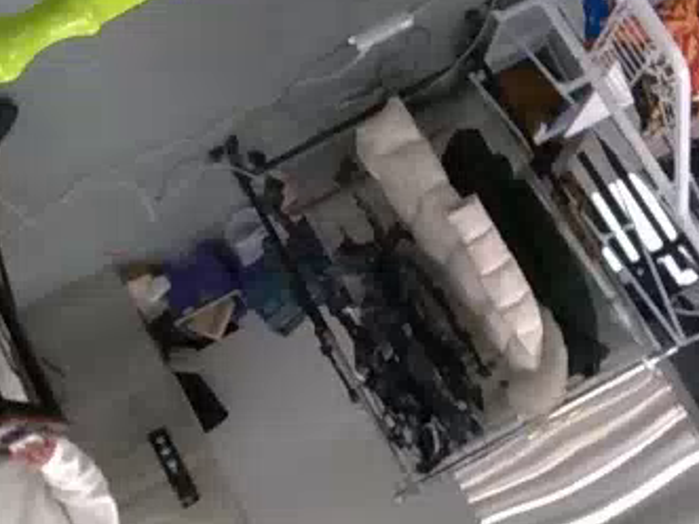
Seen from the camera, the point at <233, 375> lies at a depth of 4.90 meters.
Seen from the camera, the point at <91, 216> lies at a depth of 3.23 meters.
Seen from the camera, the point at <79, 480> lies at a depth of 1.90 meters.
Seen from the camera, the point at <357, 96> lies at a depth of 3.49 meters.
